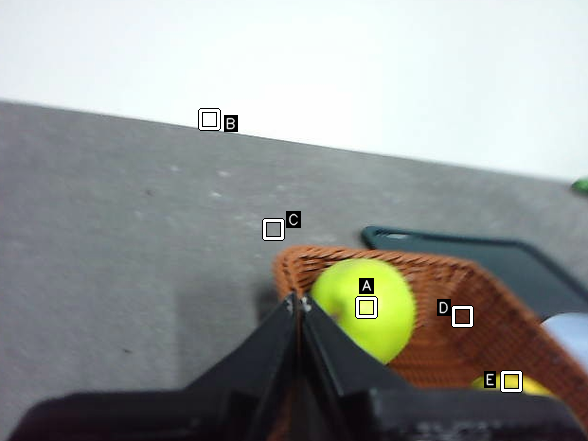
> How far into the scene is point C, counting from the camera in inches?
Its depth is about 19.3 inches.
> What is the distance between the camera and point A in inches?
Looks like 10.5 inches.
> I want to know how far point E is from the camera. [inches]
The camera is 10.1 inches from point E.
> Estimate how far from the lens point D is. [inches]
It's roughly 14.4 inches from the lens.
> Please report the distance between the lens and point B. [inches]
Somewhere near 29.7 inches.
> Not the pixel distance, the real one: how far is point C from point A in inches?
Somewhere around 9.4 inches.
